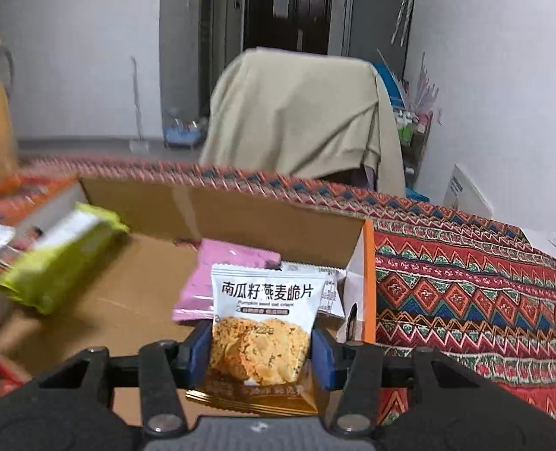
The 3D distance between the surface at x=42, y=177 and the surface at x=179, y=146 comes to 2264 millimetres.
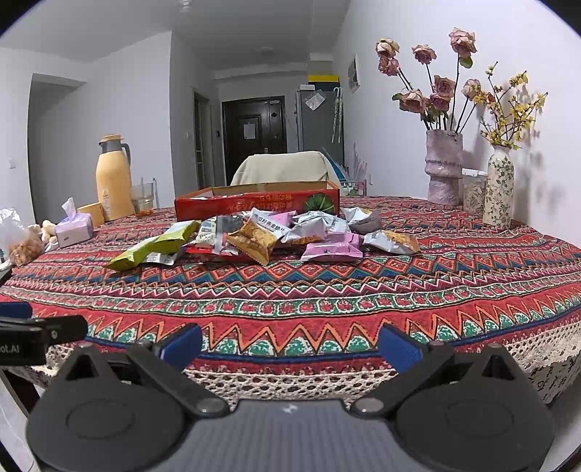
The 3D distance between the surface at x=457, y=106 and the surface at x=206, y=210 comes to 838 millimetres.
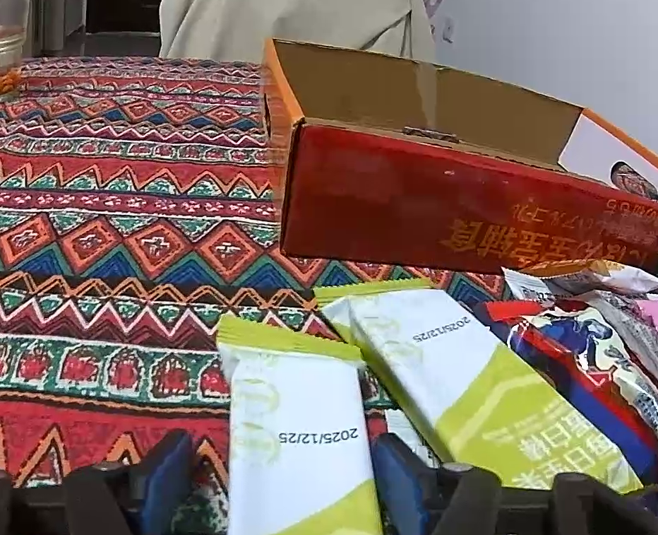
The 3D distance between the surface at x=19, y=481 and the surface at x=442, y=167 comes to 213 millimetres.
